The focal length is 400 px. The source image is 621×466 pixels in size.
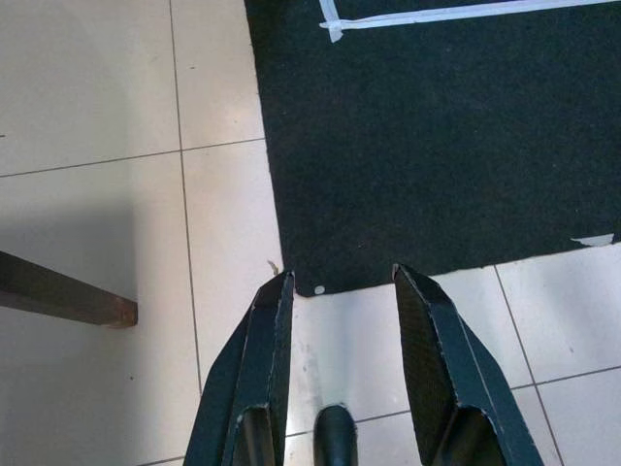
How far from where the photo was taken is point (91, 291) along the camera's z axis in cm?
55.6

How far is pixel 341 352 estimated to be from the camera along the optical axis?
0.66 m

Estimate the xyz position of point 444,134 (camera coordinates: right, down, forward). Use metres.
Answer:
(0.268, -0.203, 0.807)

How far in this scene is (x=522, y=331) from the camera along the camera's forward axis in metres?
0.68

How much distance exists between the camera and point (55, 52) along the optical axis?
2.828 feet

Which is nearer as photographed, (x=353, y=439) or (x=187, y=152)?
(x=353, y=439)

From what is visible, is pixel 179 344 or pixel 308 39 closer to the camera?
pixel 179 344

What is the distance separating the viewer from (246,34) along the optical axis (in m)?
0.89

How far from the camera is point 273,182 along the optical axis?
76.5 cm

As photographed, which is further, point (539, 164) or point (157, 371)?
point (539, 164)

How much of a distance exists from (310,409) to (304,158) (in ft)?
1.48

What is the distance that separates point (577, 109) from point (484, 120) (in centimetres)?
20.9

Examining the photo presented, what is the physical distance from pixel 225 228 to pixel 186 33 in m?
0.48

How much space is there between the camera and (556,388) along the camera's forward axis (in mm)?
648

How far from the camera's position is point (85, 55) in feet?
2.83

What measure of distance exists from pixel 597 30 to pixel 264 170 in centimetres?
83.9

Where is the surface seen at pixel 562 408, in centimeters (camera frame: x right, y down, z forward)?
(40.1, 28.0, 63.8)

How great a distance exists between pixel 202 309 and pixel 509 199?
0.61 m

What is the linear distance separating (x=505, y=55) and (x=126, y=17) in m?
0.86

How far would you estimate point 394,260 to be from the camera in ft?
2.34

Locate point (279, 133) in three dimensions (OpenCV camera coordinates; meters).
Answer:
(-0.067, -0.203, 0.802)
